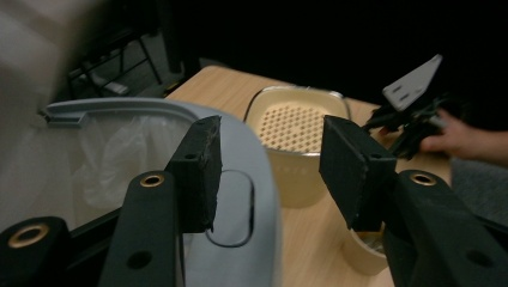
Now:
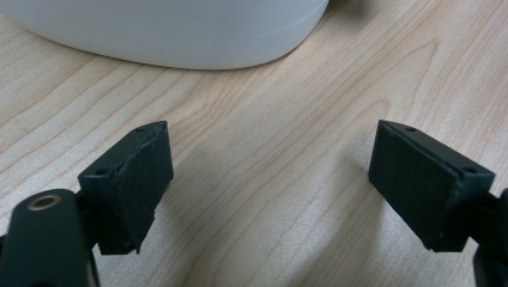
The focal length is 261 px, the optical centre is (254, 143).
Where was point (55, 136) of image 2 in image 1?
out of view
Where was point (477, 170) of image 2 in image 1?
on the gripper
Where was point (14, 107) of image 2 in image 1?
out of view
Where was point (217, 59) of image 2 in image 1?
out of view
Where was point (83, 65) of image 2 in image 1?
out of view
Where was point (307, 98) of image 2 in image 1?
out of view
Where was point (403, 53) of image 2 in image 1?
out of view
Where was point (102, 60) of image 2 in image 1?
out of view
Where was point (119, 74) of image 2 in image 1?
out of view
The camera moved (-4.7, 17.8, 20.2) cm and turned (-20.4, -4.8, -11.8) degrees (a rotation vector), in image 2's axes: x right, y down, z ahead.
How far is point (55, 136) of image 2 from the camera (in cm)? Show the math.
Match in image 1: out of view, so can't triangulate
Estimated depth ≈ 10.8 cm
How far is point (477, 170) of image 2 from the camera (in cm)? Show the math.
Match in image 1: it moves with the camera, so can't triangulate
Estimated depth ≈ 5.9 cm
